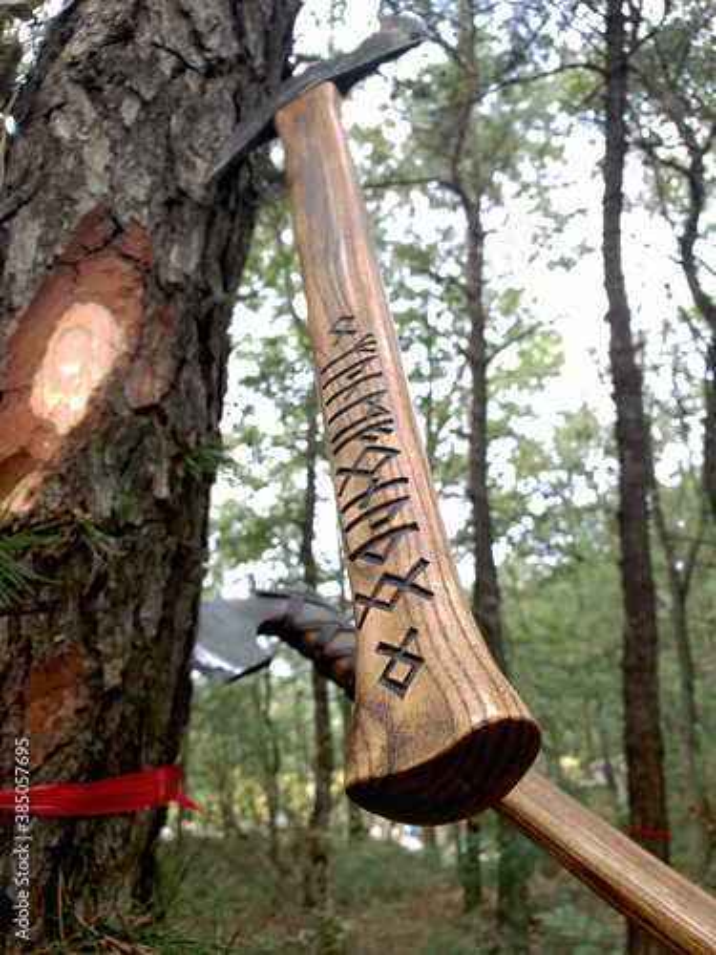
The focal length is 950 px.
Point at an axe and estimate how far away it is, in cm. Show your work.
Position in the image: (386, 486)
Opposite edges: (306, 73), (449, 818)
Size in pixels = √((449 − 306)² + (818 − 73)²) = 759 px
Real size ≈ 36.0 cm
Distance = focal length × real size ÷ size in pixels = 950 × 36.0 ÷ 759 = 45.1 cm
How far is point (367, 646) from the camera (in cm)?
43.2
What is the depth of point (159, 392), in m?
0.599
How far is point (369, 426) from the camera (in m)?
0.497
